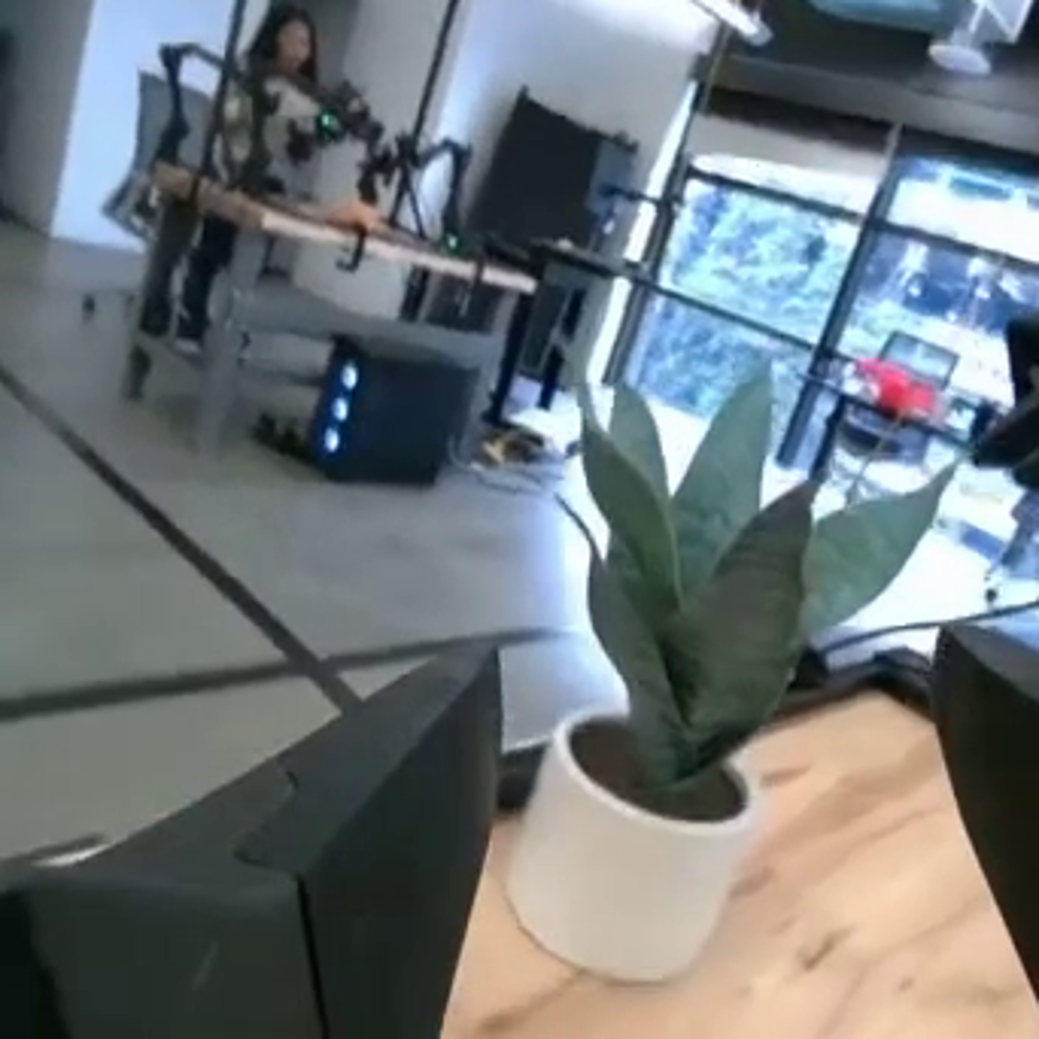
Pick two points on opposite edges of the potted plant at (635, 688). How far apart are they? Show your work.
Actual size ≈ 22.8 cm
Opposite edges: (517, 909), (770, 438)
Apparent size = √((770 - 517)² + (909 - 438)²) = 535 px
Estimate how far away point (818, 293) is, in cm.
496.1
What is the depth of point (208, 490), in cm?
311.1
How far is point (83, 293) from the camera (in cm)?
490.1
